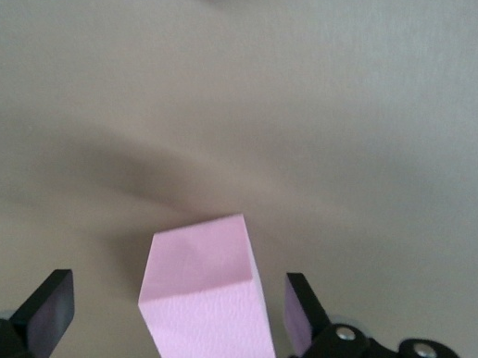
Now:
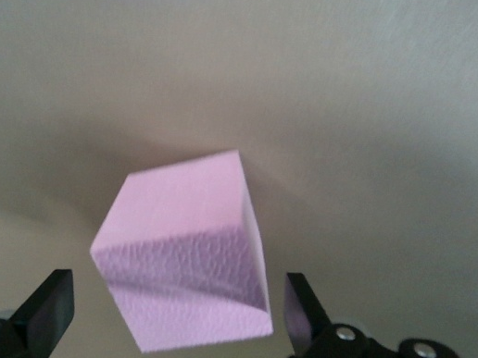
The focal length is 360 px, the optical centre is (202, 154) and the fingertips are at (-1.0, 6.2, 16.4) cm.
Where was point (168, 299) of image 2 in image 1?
[196, 338]
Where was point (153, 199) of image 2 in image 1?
[181, 258]
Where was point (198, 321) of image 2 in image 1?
[219, 355]
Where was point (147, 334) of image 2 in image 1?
out of view
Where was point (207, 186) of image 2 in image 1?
[222, 248]
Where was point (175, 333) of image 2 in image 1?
out of view
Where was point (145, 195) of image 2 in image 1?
[173, 254]
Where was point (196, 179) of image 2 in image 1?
[213, 240]
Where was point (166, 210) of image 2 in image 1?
[193, 269]
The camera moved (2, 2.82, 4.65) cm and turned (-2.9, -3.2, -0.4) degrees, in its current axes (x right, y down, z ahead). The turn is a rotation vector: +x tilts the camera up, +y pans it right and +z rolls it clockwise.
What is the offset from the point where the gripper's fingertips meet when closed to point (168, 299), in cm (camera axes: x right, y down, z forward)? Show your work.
Match in image 1: (196, 338)
Lens distortion: small
Corrected for the turn = (196, 338) rotated by (2.9, 3.2, 0.4) degrees = (215, 316)
Parallax in x = 215 - 168 = 47 px
Pixels from centre = 215 - 202 = 13 px
Depth = (focal length * move right - pixels from centre * move ahead) / parallax = (360 * 2 - 13 * 4.65) / 47 = (720 - 60.45) / 47 = 659.55 / 47 = 14.0 cm
Right of the camera = (x - centre x) * depth / focal length = (168 - 202) * 14.0 / 360 = -1.3 cm
Down from the camera = (y - centre y) * depth / focal length = (299 - 154) * 14.0 / 360 = 5.6 cm
Offset = (right, down, depth) - fingertips = (-1.3, 5.6, 14.0) - (-1.0, 6.2, 16.4) = (-0.3, -0.6, -2.4) cm
Would closing now pinch that exact spot? yes
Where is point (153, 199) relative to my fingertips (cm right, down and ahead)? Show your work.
Match in image 1: (181, 258)
Lens distortion: small
Corrected for the turn = (181, 258) rotated by (2.9, 3.2, 0.4) degrees = (201, 238)
Parallax in x = 201 - 153 = 48 px
Pixels from centre = 201 - 202 = -1 px
Depth = (focal length * move right - pixels from centre * move ahead) / parallax = (360 * 2 - (-1) * 4.65) / 48 = (720 - (-4.65)) / 48 = 724.65 / 48 = 15.1 cm
Right of the camera = (x - centre x) * depth / focal length = (153 - 202) * 15.1 / 360 = -2.1 cm
Down from the camera = (y - centre y) * depth / focal length = (199 - 154) * 15.1 / 360 = 1.9 cm
Offset = (right, down, depth) - fingertips = (-2.1, 1.9, 15.1) - (-1.0, 6.2, 16.4) = (-1.1, -4.3, -1.3) cm
Would closing now pinch that exact spot? no
